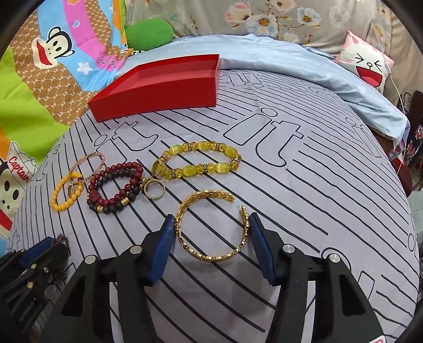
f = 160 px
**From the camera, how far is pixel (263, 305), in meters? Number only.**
0.083

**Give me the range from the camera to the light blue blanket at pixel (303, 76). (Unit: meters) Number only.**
0.338

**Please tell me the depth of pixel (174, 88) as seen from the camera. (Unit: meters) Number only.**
0.209

